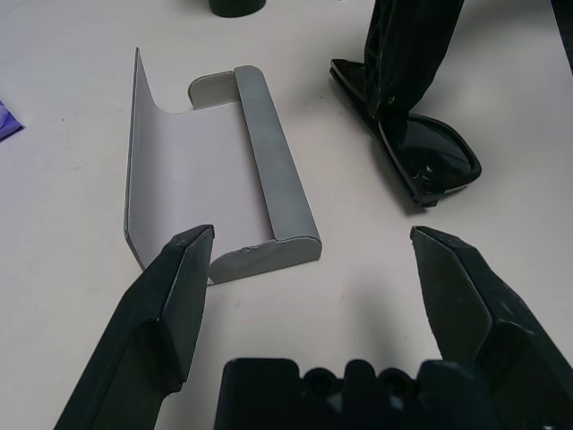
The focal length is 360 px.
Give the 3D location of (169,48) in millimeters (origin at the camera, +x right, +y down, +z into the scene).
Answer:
(-112, -159, 333)

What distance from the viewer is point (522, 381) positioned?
0.236 feet

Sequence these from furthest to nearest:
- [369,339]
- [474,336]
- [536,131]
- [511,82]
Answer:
[511,82] > [536,131] > [369,339] > [474,336]

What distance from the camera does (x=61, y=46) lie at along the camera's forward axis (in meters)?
0.36

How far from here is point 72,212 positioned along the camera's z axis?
0.722 feet

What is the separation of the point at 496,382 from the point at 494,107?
0.22m

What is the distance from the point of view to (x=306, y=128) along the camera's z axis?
0.801ft

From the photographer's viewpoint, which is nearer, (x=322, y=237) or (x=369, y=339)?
(x=369, y=339)

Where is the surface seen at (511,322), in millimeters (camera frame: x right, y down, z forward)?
(48, 23, 74)

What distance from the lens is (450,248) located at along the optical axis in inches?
3.92

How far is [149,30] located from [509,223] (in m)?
0.37

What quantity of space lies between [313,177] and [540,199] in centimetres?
12.5

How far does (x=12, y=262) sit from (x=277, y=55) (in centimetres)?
24.6

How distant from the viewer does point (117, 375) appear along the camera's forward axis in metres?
0.07

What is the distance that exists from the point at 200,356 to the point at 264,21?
12.49 inches

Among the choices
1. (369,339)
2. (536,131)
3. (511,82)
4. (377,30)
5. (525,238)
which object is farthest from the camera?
(511,82)

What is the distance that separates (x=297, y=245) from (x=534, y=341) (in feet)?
0.36

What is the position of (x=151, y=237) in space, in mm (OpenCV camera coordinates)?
(-69, 11, 178)

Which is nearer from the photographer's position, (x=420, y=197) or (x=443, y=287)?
(x=443, y=287)

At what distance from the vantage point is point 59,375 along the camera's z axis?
160 millimetres

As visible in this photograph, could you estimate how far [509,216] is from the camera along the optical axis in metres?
0.19

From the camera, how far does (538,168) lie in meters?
0.20

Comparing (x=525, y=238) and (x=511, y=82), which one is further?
(x=511, y=82)
